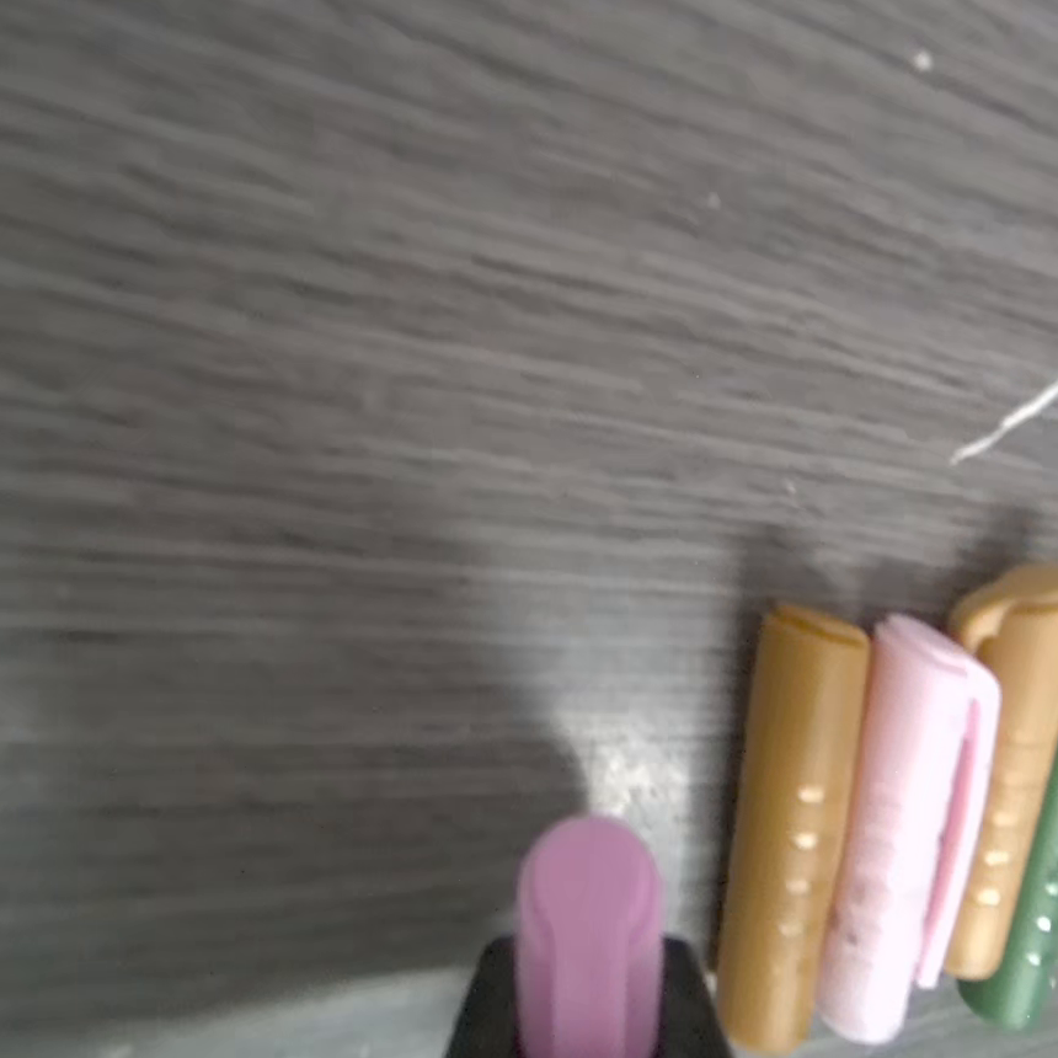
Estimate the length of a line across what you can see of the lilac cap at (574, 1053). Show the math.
Actual size ≈ 1.2 cm
Edges: (519, 1053), (653, 1053)
Size in the image = 653 - 519 = 134 px
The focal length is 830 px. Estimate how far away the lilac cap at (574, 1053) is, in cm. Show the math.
Depth = focal length · actual size / size in the image = 830 · 1.2 / 134 = 7.4 cm
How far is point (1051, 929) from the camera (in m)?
0.126
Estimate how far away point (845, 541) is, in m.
0.104
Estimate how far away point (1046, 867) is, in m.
0.122
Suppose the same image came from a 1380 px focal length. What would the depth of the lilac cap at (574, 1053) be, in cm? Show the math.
Depth = focal length · actual size / size in the image = 1380 · 1.2 / 134 = 12.4 cm
